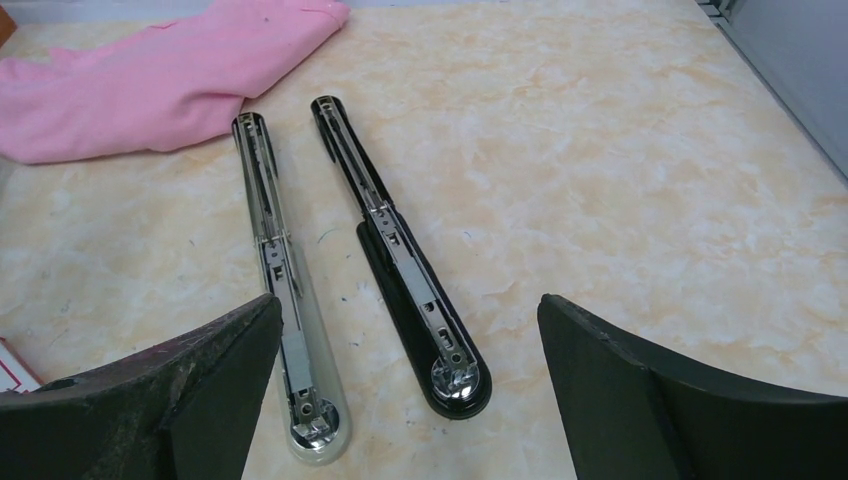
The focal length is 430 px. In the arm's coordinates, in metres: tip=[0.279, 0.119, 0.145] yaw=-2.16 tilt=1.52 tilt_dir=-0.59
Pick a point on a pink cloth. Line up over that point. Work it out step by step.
Pink cloth: at (148, 92)
Going straight down, the gripper lands at: (427, 415)
Offset right in the picture ≈ -0.237 m
Offset up in the picture ≈ 0.253 m
Picture right, in the arm's axes = (cos(yaw), sin(yaw)) = (cos(-2.16), sin(-2.16)) = (-0.556, -0.831)
Picture up, in the arm's axes = (-sin(yaw), cos(yaw)) = (0.831, -0.556)
Move = offset right × picture right + offset up × picture up = -0.237 × (-0.556, -0.831) + 0.253 × (0.831, -0.556) = (0.342, 0.056) m
Target = tip + move = (0.279, 0.119) + (0.342, 0.056) = (0.621, 0.175) m
Distance to move = √(0.342² + 0.056²) = 0.347 m
Lined up to begin with (within 0.02 m)? 0.347 ≥ 0.02, so no
